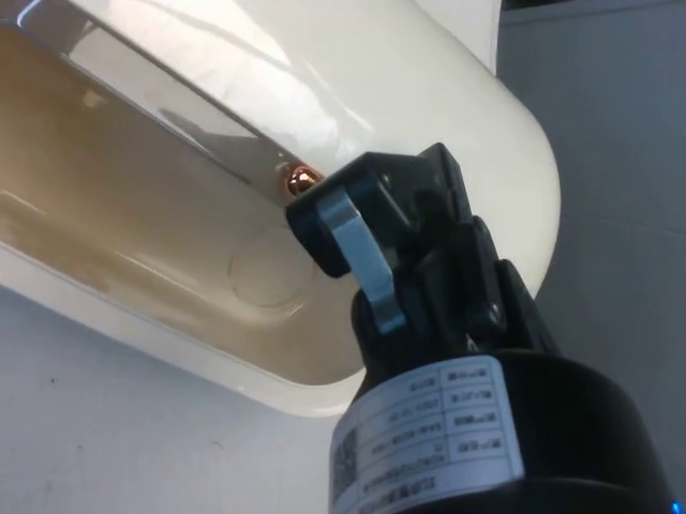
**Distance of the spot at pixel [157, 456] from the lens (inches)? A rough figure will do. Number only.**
21

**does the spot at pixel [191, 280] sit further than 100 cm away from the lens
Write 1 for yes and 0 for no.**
0

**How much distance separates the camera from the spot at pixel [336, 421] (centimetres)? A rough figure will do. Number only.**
60

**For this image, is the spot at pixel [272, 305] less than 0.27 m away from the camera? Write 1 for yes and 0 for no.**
0

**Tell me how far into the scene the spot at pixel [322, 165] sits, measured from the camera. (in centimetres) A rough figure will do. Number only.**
26

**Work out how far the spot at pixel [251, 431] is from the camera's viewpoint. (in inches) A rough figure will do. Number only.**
22

